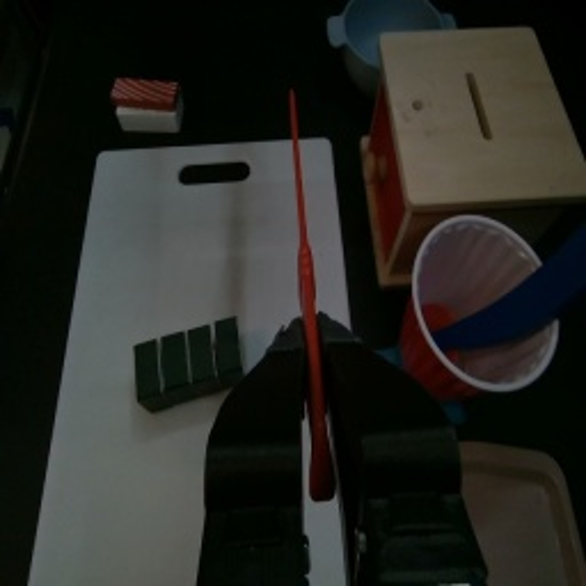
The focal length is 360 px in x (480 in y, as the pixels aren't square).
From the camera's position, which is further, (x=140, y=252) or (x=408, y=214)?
(x=140, y=252)

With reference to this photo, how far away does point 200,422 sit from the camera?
1.057 ft

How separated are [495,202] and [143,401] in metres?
0.308

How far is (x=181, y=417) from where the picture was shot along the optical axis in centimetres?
32.3

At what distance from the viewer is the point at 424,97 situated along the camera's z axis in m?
0.314

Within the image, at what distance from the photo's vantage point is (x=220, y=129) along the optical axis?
444mm

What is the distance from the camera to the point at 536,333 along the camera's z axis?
0.251 metres

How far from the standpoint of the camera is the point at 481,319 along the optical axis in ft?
0.903

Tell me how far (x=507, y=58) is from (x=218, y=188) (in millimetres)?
308

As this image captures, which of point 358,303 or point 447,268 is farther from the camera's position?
point 358,303

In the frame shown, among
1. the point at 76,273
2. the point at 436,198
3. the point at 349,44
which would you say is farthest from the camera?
the point at 349,44

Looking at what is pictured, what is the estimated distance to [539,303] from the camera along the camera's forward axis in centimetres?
24.0

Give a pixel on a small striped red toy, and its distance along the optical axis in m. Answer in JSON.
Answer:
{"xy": [147, 97], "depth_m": 0.419}

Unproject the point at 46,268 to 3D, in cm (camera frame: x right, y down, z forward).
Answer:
(-26.2, -2.0, 37.4)

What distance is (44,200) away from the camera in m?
0.403

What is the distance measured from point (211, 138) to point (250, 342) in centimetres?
20.8

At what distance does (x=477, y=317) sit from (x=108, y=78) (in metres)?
0.493

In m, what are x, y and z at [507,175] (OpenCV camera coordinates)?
(0.170, -0.071, 0.285)
